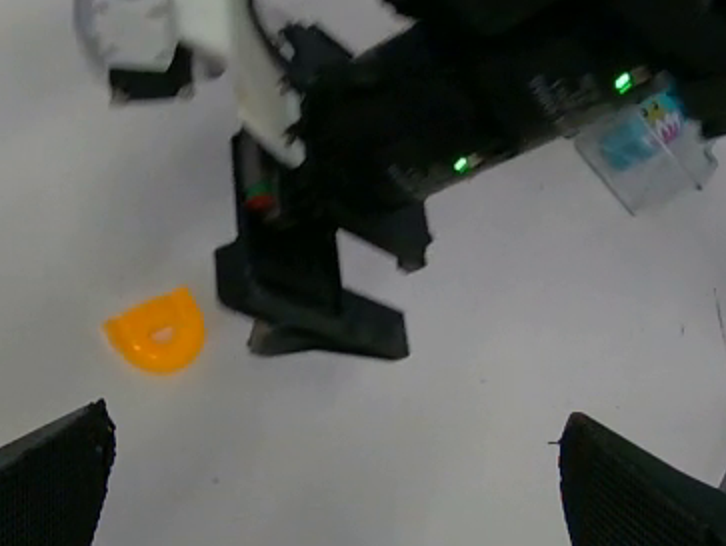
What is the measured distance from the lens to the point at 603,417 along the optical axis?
535 mm

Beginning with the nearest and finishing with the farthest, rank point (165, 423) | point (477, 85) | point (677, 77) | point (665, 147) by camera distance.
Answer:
1. point (677, 77)
2. point (477, 85)
3. point (165, 423)
4. point (665, 147)

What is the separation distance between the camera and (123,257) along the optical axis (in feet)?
1.383

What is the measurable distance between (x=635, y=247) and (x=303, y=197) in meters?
0.409

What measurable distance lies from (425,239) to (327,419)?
16.6 centimetres

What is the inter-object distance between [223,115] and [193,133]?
2.4cm

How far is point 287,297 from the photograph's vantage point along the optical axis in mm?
259

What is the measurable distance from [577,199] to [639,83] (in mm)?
367

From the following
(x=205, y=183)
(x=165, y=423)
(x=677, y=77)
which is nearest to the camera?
(x=677, y=77)

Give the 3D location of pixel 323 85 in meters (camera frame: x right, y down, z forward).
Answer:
(-0.014, -0.065, 0.279)

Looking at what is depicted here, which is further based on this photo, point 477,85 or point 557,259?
point 557,259

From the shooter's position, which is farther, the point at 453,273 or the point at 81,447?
the point at 453,273

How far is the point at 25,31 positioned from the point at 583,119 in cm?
33.0

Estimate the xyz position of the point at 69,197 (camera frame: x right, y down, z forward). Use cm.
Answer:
(-15.6, -4.0, 41.9)

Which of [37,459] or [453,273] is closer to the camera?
[37,459]

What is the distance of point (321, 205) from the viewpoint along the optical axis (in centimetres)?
26.5

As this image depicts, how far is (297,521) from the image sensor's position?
1.366 feet

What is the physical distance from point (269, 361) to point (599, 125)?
31.2cm

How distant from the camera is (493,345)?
1.679 feet

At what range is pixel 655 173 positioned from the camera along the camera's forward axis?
1.887 ft

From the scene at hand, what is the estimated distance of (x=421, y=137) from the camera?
0.262m

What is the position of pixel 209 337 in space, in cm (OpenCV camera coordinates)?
(-8.4, 3.5, 42.8)

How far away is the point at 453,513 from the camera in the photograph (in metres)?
0.460
